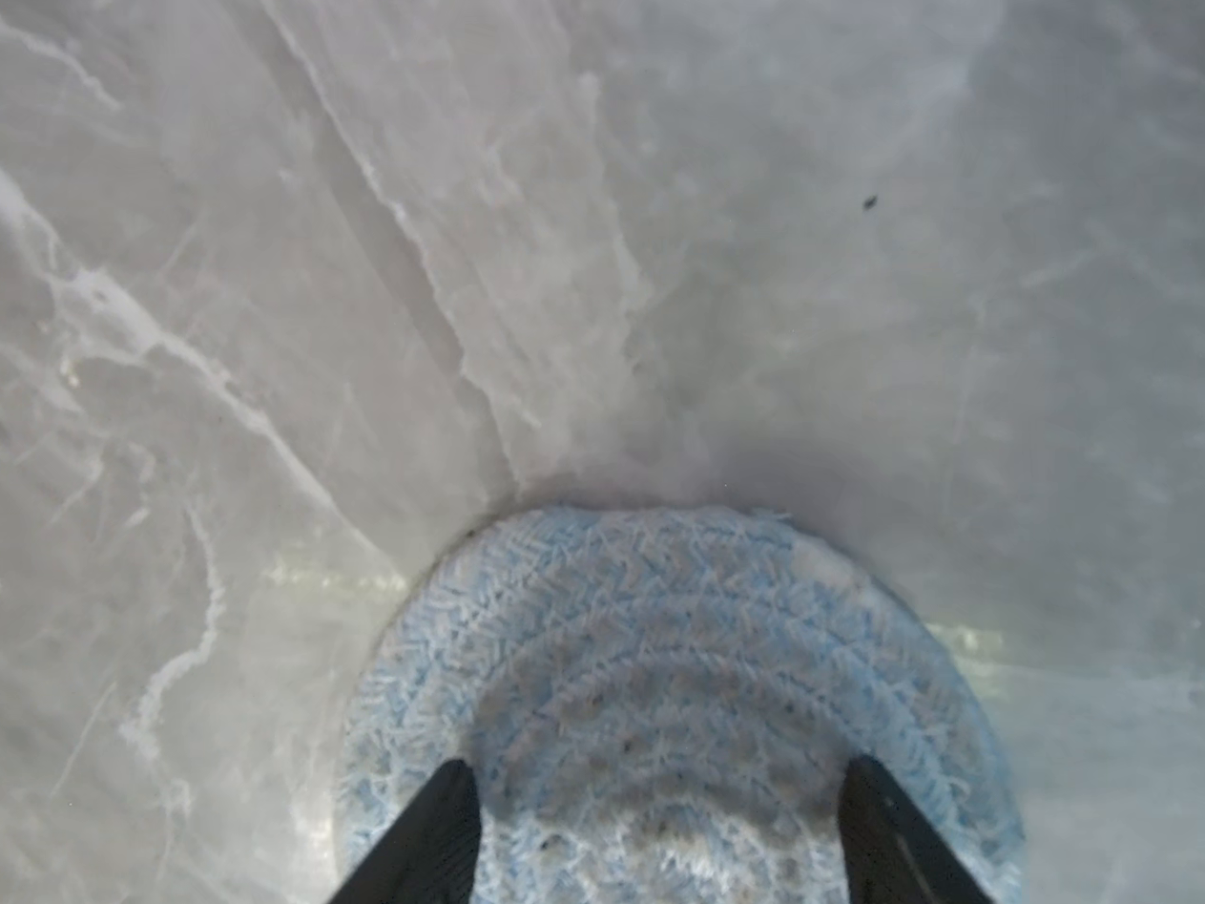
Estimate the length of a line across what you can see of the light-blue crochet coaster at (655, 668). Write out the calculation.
Actual size ≈ 10.6 cm
Edge pixels: (343, 762), (1005, 762)
Size in pixels = 1005 - 343 = 662 px
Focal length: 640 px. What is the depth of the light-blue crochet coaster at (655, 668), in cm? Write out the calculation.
Depth = focal length · actual size / size in pixels = 640 · 10.6 / 662 = 10.2 cm
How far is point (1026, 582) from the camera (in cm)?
9.7
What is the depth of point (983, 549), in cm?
9.6
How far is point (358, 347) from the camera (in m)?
0.099
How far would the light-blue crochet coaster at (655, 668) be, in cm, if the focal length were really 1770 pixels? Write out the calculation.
Depth = focal length · actual size / size in pixels = 1770 · 10.6 / 662 = 28.3 cm
